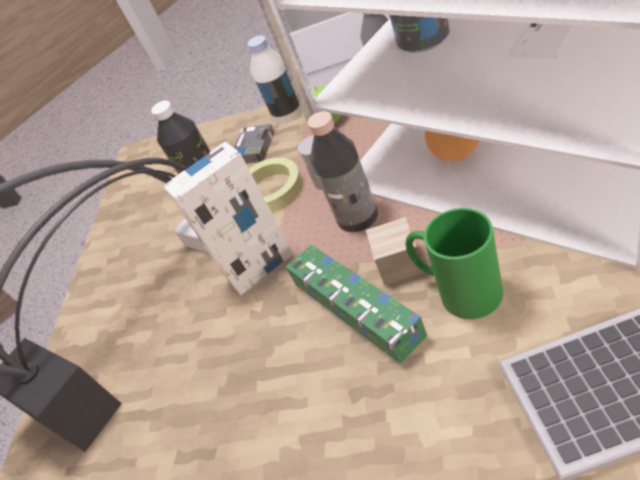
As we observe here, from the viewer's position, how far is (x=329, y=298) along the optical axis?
2.388 feet

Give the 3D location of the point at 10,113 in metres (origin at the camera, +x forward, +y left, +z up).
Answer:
(2.855, 1.458, 0.596)

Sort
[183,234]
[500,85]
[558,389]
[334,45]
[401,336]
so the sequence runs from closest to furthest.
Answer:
1. [558,389]
2. [401,336]
3. [500,85]
4. [183,234]
5. [334,45]

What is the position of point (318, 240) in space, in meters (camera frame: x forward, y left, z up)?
(0.858, 0.002, -0.001)

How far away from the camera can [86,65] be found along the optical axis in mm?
3059

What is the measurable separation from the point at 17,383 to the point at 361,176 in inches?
19.26

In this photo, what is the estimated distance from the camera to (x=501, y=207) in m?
0.784

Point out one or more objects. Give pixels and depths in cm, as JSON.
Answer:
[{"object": "bottle", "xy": [341, 175], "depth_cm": 77.0}]

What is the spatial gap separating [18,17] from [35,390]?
8.513 ft

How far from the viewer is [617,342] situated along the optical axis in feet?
1.986

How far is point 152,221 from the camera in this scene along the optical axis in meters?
1.011

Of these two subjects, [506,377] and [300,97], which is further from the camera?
[300,97]

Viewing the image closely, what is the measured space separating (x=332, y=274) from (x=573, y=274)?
280 mm

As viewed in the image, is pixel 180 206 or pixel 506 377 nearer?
pixel 506 377

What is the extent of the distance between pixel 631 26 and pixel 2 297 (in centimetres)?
193.7

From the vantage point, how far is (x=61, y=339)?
0.890 m

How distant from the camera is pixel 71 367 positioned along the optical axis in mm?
706

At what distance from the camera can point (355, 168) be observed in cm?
77.7
